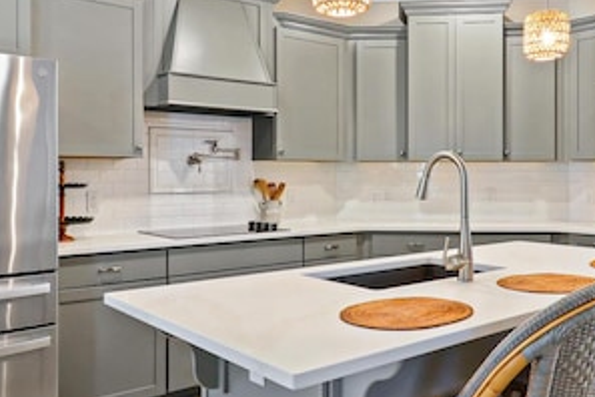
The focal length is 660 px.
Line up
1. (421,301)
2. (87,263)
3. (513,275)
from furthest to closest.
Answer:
(87,263) → (513,275) → (421,301)

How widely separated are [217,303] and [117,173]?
2.45m

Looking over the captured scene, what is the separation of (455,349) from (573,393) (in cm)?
51

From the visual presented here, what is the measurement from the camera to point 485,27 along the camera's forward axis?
181 inches

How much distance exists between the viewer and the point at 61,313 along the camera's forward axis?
10.7ft

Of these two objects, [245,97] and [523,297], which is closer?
[523,297]

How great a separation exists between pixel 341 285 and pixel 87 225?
229cm

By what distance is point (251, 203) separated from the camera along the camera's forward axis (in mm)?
4679

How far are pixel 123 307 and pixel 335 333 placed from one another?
2.10 ft

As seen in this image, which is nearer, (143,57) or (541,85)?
(143,57)

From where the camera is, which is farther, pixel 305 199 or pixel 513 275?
pixel 305 199

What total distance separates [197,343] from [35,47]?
8.27 ft

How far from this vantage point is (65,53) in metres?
3.55

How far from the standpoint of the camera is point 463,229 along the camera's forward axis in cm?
216

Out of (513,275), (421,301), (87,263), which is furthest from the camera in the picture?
(87,263)

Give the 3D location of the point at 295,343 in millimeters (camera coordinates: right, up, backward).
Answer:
(-1, -314, -1436)

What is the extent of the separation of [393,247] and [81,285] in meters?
2.07

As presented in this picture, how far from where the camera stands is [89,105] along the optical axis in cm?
364

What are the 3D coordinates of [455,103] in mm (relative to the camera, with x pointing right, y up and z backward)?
(1149, 689, -4668)

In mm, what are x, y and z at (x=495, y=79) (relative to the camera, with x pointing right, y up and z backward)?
(1424, 854, -4604)

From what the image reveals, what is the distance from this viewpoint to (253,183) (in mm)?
4667

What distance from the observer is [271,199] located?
4.64 metres

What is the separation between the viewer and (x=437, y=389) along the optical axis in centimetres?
183
